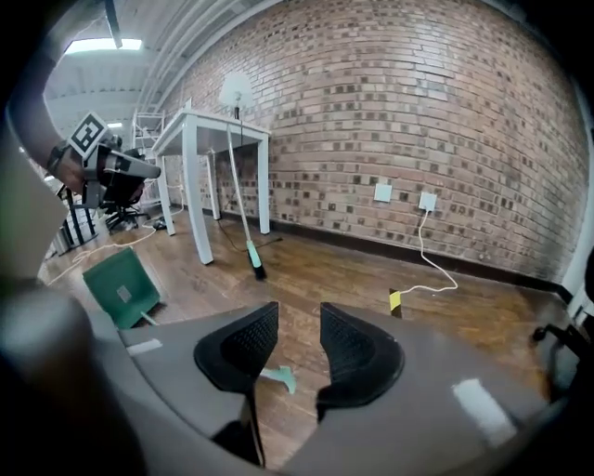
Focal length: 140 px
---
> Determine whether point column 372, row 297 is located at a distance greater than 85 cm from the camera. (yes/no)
no
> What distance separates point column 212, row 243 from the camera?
89.8 cm
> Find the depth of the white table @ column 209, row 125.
48.6 cm
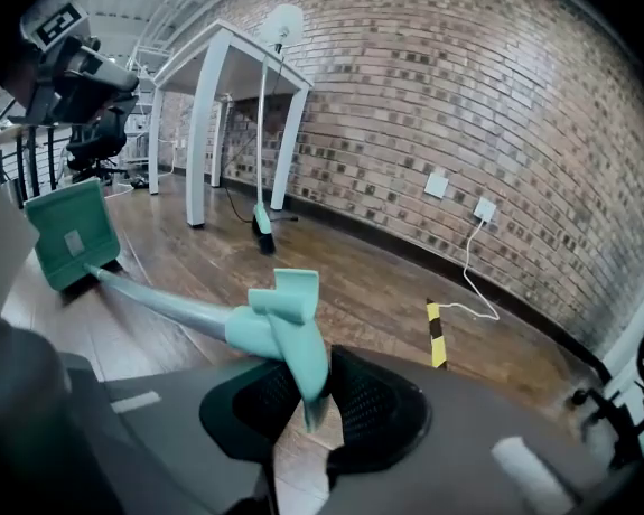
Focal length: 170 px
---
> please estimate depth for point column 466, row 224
63.6 cm
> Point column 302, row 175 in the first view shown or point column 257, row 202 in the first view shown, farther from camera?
point column 257, row 202 in the first view shown
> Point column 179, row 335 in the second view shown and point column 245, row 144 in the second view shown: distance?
125.4 cm
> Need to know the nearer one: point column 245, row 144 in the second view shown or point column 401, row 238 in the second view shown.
point column 401, row 238 in the second view shown
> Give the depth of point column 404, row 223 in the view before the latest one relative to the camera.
67.9 cm
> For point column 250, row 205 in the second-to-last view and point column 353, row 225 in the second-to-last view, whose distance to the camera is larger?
point column 250, row 205 in the second-to-last view
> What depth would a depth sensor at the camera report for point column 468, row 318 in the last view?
48.4 cm
